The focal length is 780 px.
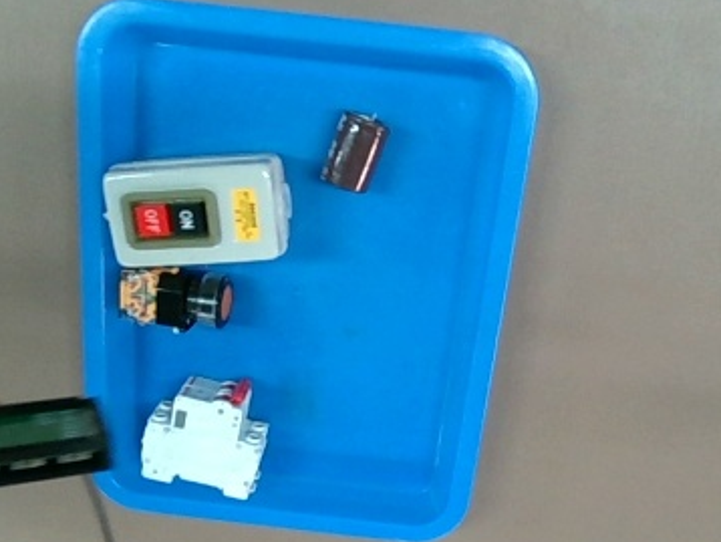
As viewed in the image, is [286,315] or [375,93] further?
[286,315]

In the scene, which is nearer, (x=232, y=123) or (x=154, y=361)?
(x=232, y=123)

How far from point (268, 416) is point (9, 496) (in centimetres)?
21.3

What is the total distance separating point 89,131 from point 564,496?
1.306 feet

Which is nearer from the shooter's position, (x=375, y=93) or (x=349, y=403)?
(x=375, y=93)

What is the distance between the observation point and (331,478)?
0.550 meters

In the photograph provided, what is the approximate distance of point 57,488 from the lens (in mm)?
565

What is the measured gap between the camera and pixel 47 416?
40.1 cm

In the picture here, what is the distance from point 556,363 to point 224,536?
0.276m

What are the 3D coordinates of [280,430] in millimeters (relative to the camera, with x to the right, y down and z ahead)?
(-56, 113, 544)

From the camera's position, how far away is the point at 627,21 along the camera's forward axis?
0.462m

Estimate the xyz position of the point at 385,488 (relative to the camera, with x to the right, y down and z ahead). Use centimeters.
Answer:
(1.8, 15.6, 54.9)

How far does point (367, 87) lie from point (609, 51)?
0.464 ft

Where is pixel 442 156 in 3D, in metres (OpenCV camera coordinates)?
(0.050, -0.069, 0.486)

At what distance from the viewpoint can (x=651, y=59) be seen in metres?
0.466

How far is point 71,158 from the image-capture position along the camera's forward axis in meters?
0.499

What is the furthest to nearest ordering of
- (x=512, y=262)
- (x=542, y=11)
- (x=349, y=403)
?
(x=349, y=403) > (x=512, y=262) > (x=542, y=11)

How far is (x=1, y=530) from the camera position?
0.579m

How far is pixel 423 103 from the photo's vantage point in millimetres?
479

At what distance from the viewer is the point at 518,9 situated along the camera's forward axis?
463mm

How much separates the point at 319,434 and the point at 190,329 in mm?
120

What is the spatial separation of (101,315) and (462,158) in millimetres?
245

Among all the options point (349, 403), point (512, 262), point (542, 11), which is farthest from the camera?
point (349, 403)
